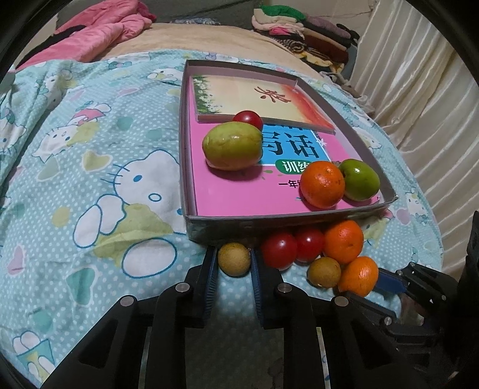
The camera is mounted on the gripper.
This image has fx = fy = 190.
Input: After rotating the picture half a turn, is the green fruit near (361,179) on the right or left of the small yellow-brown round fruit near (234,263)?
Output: left
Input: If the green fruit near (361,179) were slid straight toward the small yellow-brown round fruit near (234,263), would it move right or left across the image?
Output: left
